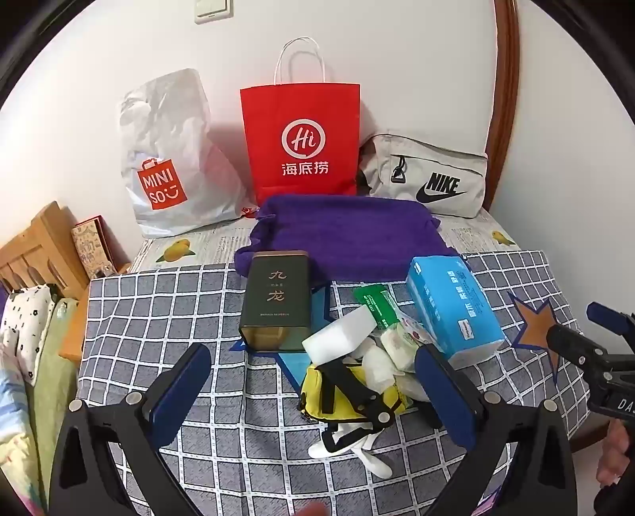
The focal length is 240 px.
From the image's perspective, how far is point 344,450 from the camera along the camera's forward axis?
17.8cm

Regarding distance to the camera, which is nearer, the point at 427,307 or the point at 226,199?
the point at 427,307

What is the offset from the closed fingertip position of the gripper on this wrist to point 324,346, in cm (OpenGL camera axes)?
(1.0, -3.3, -9.9)

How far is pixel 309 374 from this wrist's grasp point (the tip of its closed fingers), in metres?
0.12

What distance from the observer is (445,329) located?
24.6 centimetres

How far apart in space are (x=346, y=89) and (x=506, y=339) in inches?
20.17

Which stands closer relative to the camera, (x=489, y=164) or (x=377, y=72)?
(x=377, y=72)

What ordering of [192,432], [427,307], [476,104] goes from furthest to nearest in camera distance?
1. [476,104]
2. [427,307]
3. [192,432]

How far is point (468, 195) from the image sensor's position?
0.48 m

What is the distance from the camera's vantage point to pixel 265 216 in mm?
434

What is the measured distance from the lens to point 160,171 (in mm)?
336

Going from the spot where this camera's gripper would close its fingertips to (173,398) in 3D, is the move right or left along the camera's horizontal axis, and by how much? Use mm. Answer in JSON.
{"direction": "left", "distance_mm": 50}

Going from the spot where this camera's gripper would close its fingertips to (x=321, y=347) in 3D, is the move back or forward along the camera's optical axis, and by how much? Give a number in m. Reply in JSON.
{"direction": "forward", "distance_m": 0.099}

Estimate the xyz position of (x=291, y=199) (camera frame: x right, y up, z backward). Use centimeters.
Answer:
(-4.6, 16.0, -49.3)

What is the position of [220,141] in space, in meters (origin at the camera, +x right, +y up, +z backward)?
(-0.228, 0.331, -0.501)

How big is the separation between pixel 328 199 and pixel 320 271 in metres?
0.21

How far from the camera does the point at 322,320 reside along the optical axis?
1.059 feet

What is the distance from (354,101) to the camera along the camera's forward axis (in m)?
0.38

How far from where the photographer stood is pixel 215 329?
308 millimetres

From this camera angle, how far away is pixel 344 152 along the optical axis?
0.45 m

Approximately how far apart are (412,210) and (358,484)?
491 millimetres

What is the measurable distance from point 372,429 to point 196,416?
0.19 m

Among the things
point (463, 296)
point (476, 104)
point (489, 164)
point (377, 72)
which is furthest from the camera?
point (489, 164)

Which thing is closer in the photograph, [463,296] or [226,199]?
[463,296]

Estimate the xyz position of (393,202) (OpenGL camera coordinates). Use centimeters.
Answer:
(17.2, 15.9, -48.8)

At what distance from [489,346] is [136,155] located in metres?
0.61

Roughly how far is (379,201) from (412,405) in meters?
0.40
